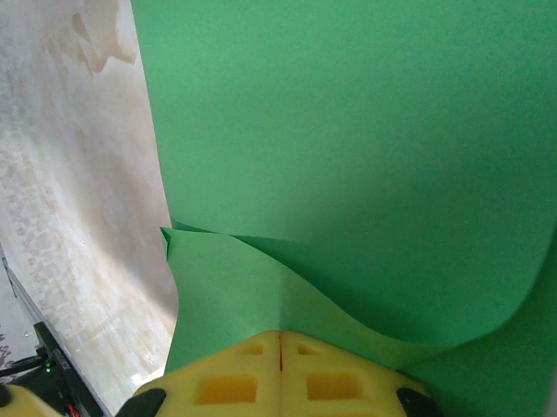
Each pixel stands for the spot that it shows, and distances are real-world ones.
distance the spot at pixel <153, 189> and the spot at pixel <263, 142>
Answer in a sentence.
Measured point to point, the spot at pixel <153, 189> and the spot at pixel <263, 142> are 59 millimeters apart.
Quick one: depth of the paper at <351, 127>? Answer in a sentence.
From the lens, the paper at <351, 127> is about 62 millimeters away.
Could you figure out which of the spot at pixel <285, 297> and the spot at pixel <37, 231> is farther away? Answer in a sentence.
Given the spot at pixel <285, 297> and the spot at pixel <37, 231>, the farther one from the lens is the spot at pixel <37, 231>.
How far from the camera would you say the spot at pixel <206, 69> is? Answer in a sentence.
The distance from the camera to the spot at pixel <206, 69> is 84 millimeters.
